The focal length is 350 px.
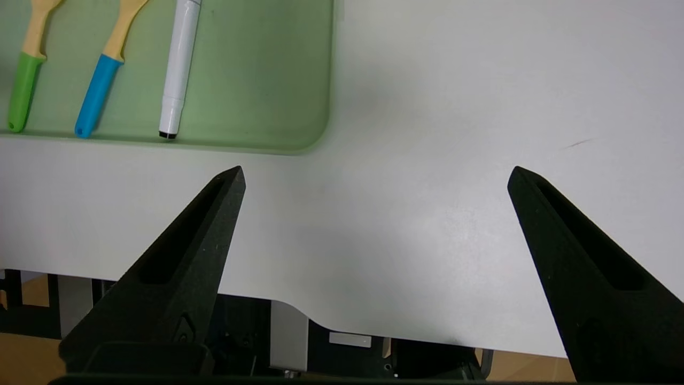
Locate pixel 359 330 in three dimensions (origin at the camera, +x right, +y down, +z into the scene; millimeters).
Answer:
(14, 126, 329)

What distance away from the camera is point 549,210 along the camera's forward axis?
10.2 centimetres

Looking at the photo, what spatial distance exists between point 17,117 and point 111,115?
0.093 metres

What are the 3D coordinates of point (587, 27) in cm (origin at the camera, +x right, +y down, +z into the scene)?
(19.1, -13.4, 27.2)

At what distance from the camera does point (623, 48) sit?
0.890 feet

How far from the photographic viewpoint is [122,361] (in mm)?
60

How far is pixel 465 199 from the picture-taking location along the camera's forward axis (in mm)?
299

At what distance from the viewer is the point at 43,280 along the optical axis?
0.510 m

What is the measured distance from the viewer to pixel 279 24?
293 mm

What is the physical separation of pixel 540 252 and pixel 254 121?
258mm

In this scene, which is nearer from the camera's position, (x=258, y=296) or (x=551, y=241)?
(x=551, y=241)

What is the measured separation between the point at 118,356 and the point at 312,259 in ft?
0.865

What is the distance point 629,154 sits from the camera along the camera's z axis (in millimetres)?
280

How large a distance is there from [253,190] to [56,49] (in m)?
0.223

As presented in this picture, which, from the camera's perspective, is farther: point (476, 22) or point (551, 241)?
point (476, 22)

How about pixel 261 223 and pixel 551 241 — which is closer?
pixel 551 241

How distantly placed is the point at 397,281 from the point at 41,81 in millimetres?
381

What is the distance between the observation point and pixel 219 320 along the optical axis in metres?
0.489

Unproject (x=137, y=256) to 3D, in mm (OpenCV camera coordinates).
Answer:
(-206, 59, 343)

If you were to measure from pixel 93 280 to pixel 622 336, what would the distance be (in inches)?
23.04

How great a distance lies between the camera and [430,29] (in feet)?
0.931
